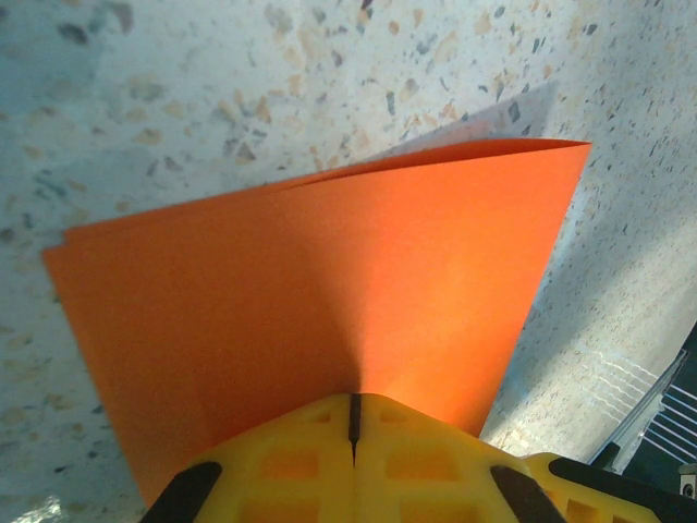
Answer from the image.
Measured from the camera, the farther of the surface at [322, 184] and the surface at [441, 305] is the surface at [441, 305].
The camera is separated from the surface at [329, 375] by 0.08 meters.
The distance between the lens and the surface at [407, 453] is 0.07 meters.
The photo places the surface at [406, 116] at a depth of 0.07 meters.
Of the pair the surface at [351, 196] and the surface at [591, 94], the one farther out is the surface at [591, 94].
